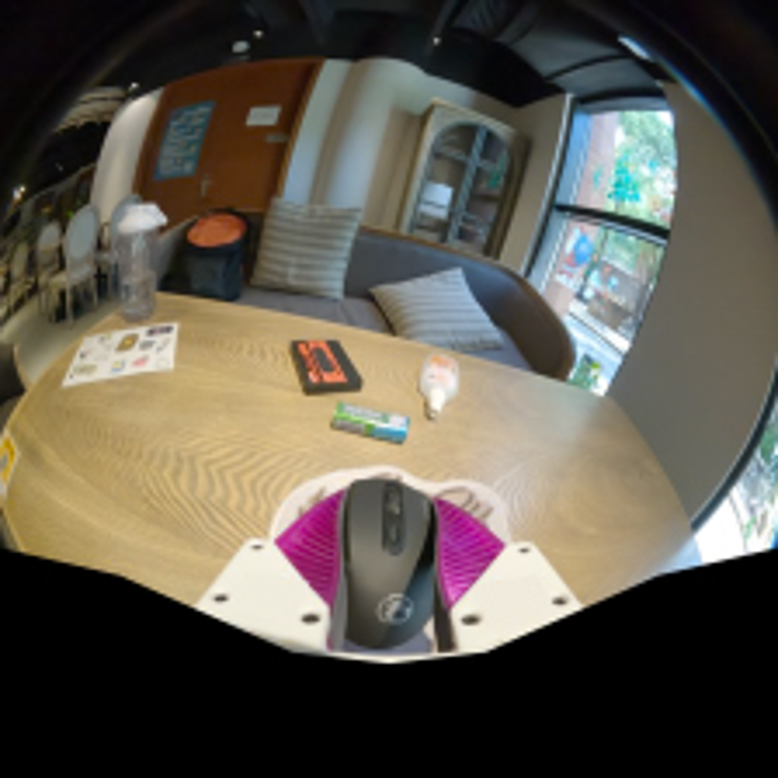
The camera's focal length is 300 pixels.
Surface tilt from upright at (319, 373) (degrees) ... 89
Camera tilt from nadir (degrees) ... 57
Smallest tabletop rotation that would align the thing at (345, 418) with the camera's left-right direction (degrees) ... 5
